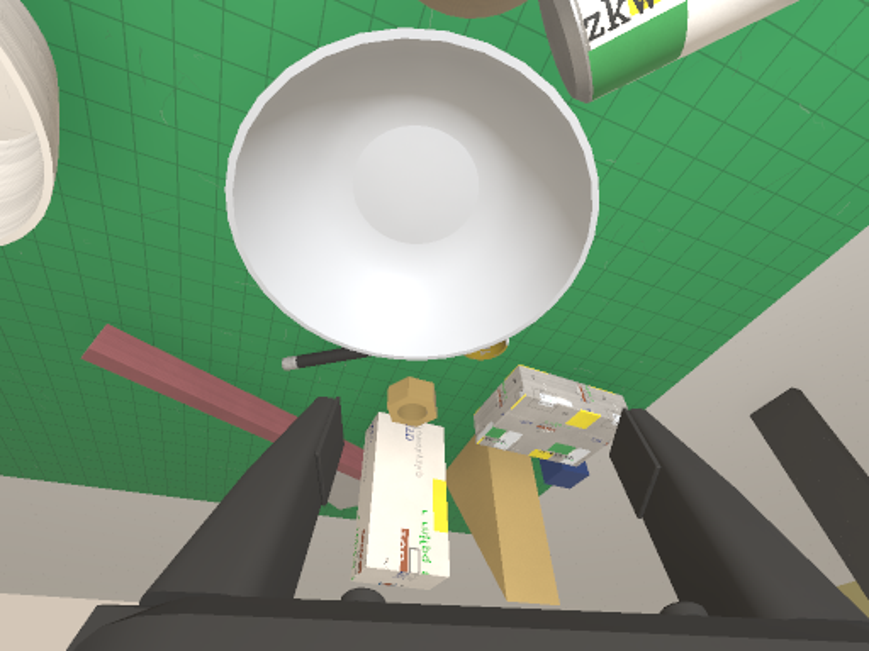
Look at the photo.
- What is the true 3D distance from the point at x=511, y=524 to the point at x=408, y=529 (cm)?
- 8.3 centimetres.
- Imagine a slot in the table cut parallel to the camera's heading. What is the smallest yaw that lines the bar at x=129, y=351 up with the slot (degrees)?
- 41 degrees.
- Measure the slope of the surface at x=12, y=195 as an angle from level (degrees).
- 64 degrees.
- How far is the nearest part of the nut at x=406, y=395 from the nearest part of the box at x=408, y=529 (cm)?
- 1.8 centimetres.
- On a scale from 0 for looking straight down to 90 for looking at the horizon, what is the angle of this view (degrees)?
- 44 degrees.
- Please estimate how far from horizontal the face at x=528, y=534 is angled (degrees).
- 90 degrees.
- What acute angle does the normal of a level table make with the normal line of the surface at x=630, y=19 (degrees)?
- 5 degrees.
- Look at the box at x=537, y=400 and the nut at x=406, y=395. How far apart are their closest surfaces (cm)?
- 4.2 centimetres.
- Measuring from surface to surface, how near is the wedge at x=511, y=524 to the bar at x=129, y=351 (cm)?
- 4.5 centimetres.
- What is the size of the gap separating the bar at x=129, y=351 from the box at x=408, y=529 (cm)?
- 2.7 centimetres.
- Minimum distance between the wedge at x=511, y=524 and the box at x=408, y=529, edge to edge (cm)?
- 3.4 centimetres.
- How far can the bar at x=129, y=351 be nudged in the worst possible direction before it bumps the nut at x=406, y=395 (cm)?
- 7.9 centimetres.
